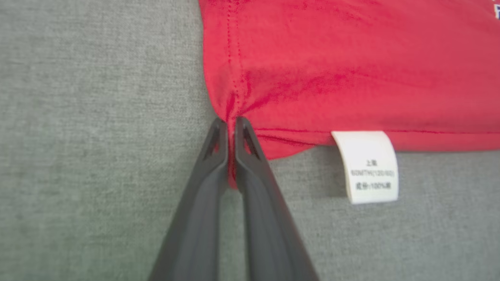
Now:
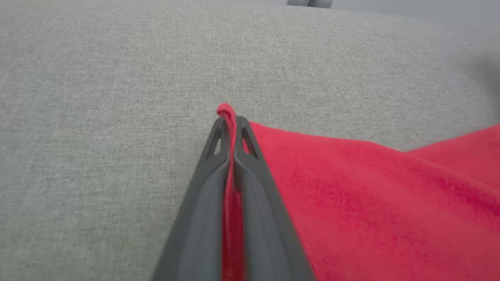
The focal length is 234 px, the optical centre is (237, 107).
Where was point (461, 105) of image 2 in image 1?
out of view
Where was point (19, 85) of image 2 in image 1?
out of view
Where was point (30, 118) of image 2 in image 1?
out of view
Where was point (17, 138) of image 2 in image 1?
out of view
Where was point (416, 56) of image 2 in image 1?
out of view
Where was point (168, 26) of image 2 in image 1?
out of view
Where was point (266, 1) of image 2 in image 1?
out of view
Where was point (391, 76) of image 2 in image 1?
out of view
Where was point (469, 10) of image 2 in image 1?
out of view
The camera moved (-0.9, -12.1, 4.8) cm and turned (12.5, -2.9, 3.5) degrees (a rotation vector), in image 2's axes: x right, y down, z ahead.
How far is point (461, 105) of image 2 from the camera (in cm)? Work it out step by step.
Same point in image 1: out of view, so can't triangulate
Depth ~ 18.7 cm
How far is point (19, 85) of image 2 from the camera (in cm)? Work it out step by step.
Same point in image 1: out of view, so can't triangulate
Depth ~ 15.2 cm
